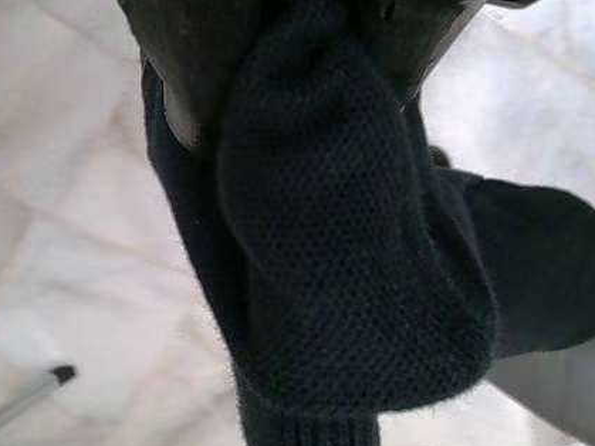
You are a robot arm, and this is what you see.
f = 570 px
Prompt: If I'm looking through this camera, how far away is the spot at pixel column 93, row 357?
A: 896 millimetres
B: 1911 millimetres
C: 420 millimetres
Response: A

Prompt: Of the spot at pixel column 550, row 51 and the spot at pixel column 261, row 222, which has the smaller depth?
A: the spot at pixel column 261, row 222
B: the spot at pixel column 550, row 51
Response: A

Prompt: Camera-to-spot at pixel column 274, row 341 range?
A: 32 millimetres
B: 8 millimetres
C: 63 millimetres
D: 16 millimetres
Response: C

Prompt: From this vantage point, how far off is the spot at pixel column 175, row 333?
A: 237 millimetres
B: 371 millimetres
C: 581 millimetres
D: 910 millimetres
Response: D

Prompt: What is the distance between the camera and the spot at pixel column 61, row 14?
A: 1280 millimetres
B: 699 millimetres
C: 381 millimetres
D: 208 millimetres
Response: B

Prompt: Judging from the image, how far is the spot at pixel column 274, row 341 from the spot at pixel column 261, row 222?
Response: 13 millimetres

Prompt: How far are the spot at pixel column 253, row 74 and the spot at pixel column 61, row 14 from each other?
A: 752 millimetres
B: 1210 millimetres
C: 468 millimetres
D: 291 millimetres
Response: A

